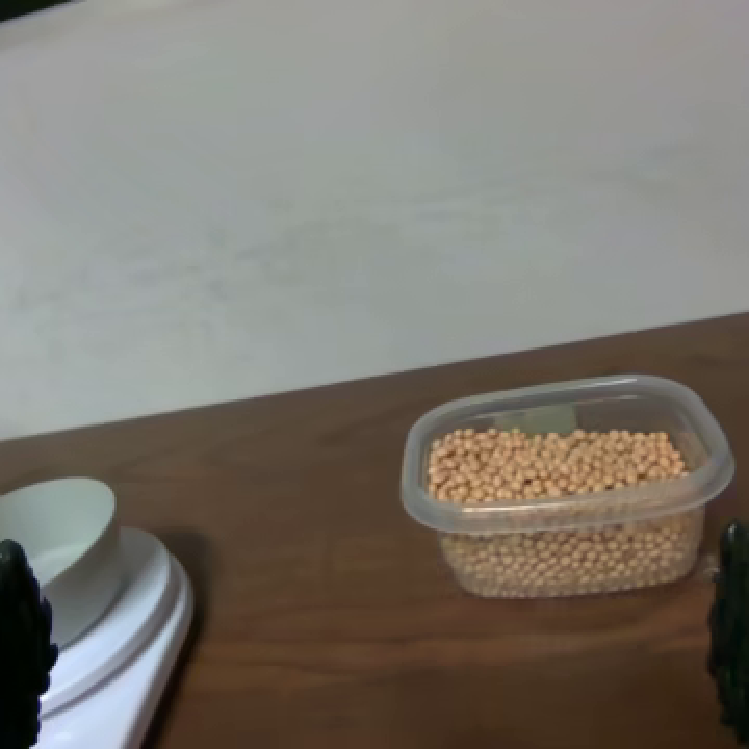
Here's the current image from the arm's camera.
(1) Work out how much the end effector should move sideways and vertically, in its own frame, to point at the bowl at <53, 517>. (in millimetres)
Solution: left 194, down 183
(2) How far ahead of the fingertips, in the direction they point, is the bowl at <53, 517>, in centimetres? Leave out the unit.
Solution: 26.7
